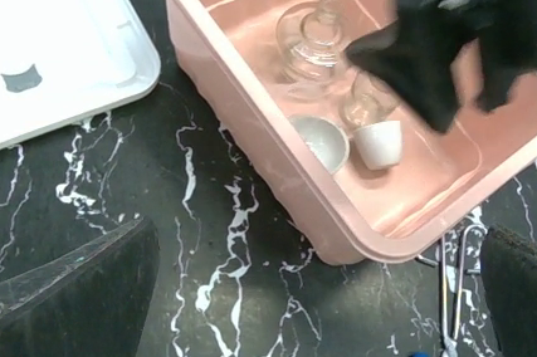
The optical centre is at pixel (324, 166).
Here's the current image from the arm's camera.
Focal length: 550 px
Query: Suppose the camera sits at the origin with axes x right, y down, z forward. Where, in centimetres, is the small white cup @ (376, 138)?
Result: (4.5, -2.4, 47.8)
